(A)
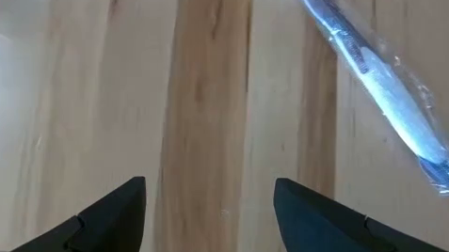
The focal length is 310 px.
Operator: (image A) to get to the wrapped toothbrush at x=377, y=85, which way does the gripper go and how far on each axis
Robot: 8.0 cm right, then 3.3 cm up, then 4.4 cm forward.
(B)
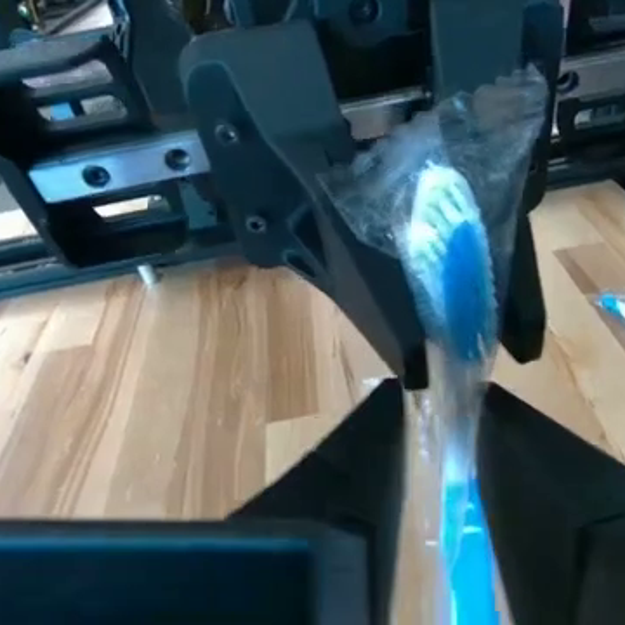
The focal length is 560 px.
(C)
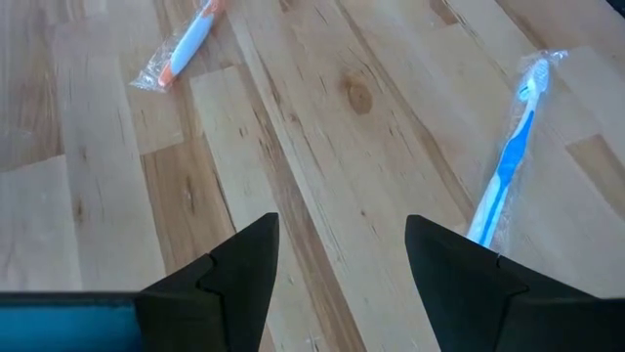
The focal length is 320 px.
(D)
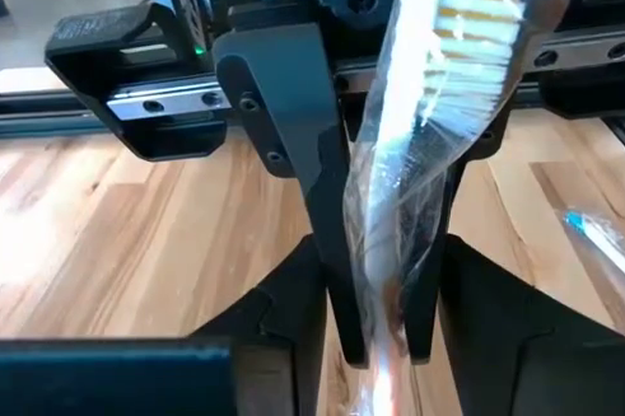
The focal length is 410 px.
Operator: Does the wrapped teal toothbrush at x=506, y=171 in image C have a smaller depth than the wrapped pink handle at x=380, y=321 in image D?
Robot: No.
